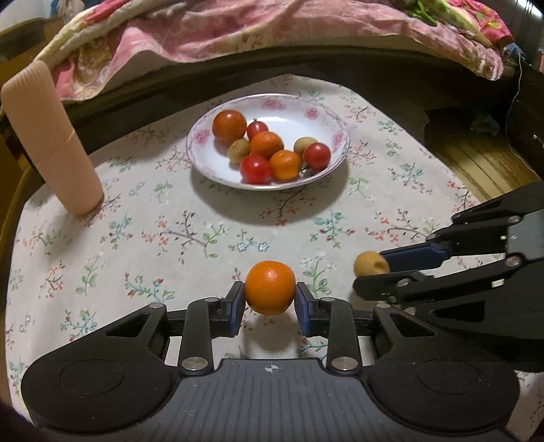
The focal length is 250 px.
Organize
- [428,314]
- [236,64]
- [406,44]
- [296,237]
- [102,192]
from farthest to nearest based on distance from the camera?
[406,44] → [236,64] → [102,192] → [296,237] → [428,314]

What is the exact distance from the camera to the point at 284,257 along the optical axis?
21.9cm

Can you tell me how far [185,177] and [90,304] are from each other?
0.567 ft

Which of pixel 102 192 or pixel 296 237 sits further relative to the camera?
pixel 102 192

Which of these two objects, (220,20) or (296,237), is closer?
(296,237)

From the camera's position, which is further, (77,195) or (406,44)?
(406,44)

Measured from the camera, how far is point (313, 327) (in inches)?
4.01

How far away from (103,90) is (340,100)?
36.9 centimetres

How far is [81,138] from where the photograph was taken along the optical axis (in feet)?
0.912

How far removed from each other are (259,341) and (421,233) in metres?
0.188

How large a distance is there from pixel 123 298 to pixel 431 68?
2.610ft

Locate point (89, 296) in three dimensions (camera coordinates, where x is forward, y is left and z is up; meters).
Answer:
(0.190, 0.173, -0.063)

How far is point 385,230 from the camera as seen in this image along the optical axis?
23.1 centimetres

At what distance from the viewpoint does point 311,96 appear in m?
0.372

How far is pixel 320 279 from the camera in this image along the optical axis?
20.7 centimetres

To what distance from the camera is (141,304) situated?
191 mm

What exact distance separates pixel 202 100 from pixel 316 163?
22.0cm

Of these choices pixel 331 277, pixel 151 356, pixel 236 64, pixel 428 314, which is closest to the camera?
pixel 151 356

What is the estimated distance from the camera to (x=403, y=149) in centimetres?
29.1

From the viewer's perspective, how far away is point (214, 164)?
0.877ft

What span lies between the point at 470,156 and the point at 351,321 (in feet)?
3.526

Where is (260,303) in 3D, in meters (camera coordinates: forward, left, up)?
(0.140, 0.006, -0.041)

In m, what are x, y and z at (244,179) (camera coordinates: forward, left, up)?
(0.242, 0.026, 0.049)
